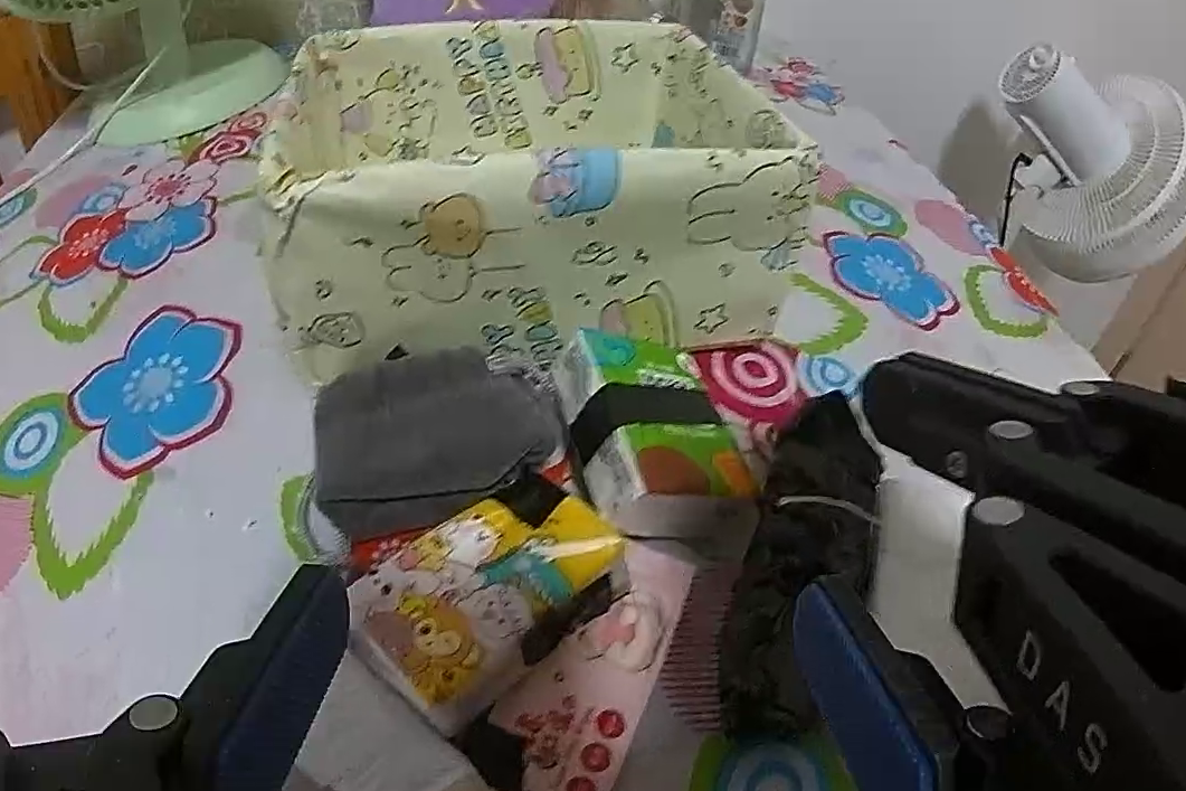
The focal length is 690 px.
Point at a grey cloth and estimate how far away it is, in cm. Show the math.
Position in the image: (413, 435)
Edge pixels: (315, 475), (549, 395)
Apparent size = √((549 - 315)² + (475 - 395)²) = 247 px
Actual size ≈ 8.3 cm
Distance from the camera = focal length · actual size / apparent size = 690 · 8.3 / 247 = 23.2 cm
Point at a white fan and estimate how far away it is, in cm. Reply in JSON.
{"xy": [1120, 182], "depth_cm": 55.2}
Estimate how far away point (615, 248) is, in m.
0.235
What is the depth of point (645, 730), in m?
0.186
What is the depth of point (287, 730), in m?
0.085
